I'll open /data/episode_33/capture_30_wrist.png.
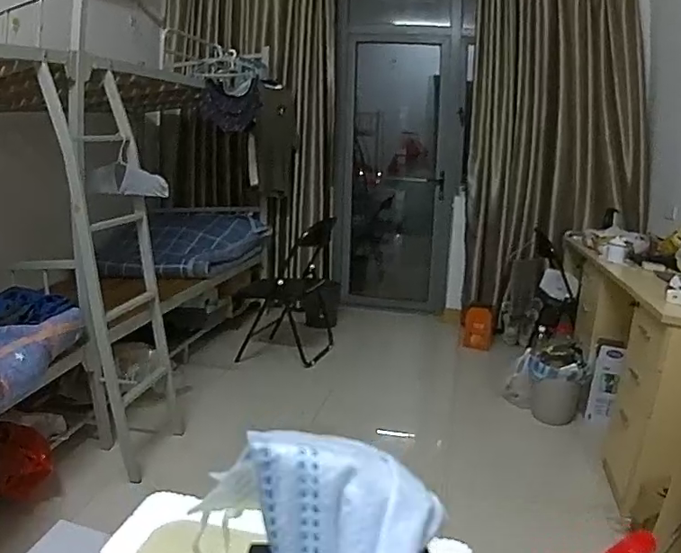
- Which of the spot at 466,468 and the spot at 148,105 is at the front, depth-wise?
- The spot at 466,468
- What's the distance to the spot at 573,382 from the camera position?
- 2.24 m
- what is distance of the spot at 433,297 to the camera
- 3.88 m
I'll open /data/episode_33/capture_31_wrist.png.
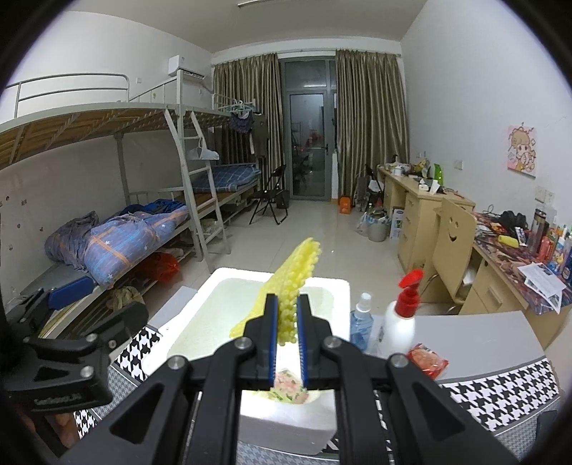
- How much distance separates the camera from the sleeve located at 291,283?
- 0.13 m
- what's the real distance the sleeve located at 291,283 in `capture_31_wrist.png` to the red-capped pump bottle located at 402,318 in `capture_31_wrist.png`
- 0.16 m
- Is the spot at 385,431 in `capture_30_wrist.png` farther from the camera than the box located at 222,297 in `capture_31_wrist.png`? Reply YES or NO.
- YES
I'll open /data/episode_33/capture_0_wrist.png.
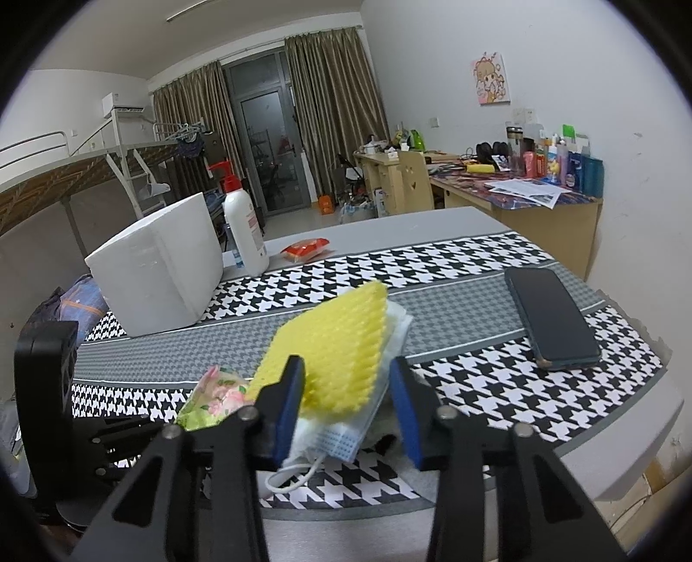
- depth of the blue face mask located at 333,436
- 0.11 m
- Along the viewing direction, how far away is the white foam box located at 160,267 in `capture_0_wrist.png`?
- 0.28 m
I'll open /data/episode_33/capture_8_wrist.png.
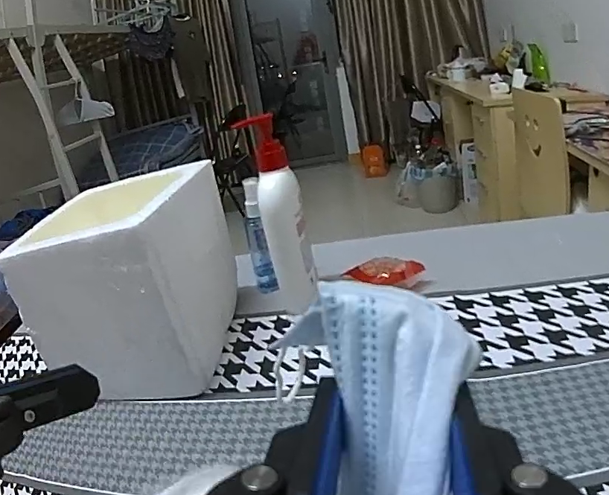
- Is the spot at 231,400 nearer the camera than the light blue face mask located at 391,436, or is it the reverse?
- The light blue face mask located at 391,436
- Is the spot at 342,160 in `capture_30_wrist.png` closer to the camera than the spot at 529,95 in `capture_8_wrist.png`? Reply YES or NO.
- NO
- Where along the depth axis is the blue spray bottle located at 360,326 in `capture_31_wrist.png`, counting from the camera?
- 0.29 m
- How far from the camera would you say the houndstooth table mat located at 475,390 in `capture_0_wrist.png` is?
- 0.19 m
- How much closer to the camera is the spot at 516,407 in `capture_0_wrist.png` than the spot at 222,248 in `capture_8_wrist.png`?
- 0.31 m
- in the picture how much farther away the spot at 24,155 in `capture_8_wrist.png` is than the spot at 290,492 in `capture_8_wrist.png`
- 2.69 m
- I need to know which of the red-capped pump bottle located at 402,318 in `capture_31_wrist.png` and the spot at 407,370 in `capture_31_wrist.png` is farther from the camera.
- The red-capped pump bottle located at 402,318 in `capture_31_wrist.png`
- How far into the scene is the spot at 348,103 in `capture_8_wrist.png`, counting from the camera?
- 3.82 m
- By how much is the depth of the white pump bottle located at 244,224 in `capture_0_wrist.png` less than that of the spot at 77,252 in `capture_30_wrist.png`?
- 1.24 m
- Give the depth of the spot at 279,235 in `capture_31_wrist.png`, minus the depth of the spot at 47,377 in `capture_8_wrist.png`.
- 2.44 m
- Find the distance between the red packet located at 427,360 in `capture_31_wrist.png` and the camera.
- 0.27 m
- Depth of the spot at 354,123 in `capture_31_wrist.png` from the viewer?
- 3.00 m
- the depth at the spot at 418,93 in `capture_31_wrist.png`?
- 2.12 m
